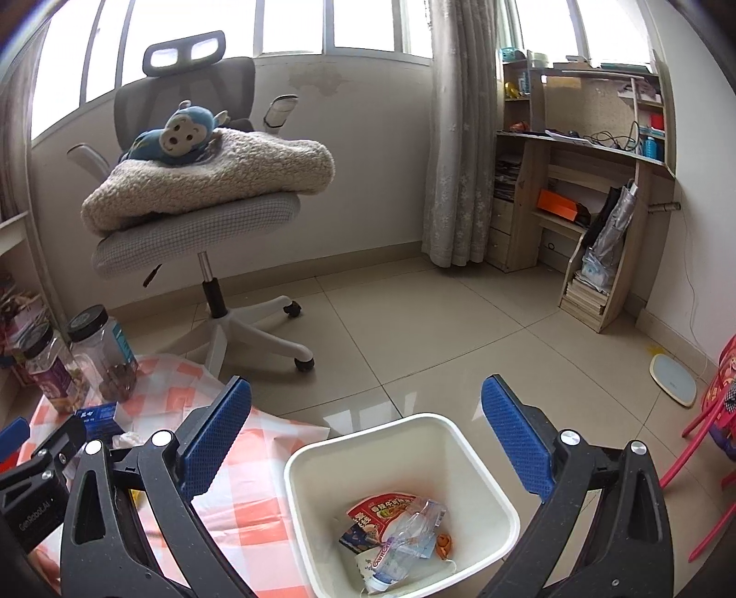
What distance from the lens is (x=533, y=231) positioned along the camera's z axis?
129.0cm

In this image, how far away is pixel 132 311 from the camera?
102.8cm

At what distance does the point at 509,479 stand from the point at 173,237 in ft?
2.691

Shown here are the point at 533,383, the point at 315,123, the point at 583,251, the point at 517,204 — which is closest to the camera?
the point at 533,383

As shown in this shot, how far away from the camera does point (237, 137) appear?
458 millimetres

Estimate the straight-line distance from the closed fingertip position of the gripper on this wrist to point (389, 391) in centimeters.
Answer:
64.1

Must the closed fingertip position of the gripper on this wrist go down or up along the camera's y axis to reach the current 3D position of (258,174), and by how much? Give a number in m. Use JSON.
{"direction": "up", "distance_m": 0.269}

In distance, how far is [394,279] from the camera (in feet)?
4.266

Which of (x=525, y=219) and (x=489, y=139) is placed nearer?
(x=489, y=139)

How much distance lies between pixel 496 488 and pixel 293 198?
0.597 m

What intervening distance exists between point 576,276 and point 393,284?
0.815 m

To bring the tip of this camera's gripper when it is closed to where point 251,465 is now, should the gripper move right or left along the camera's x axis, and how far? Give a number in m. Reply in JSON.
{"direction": "left", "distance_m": 0.145}

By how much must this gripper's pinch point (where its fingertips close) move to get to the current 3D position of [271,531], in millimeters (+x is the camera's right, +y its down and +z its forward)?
(-103, 208, 83)

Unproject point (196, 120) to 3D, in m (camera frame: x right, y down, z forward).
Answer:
(-0.332, -0.349, 0.392)

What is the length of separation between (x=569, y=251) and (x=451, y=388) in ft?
3.795

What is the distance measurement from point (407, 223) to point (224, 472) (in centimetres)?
136.8

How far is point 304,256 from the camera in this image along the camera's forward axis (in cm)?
130.8

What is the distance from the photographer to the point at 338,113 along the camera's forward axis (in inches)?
41.45

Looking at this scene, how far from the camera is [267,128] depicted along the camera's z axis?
25.72 inches

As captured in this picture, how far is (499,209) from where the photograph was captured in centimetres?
124.7

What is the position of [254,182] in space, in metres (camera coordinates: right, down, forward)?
(-0.210, -0.218, 0.464)

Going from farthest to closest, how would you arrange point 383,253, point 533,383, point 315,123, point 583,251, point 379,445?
point 383,253 > point 315,123 > point 583,251 > point 533,383 > point 379,445

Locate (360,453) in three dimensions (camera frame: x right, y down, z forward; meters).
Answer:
(-0.010, 0.202, 0.335)

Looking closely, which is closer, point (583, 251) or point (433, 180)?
point (583, 251)

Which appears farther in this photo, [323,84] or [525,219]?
[525,219]

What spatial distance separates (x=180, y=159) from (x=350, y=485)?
677mm

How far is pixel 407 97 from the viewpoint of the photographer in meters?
1.116
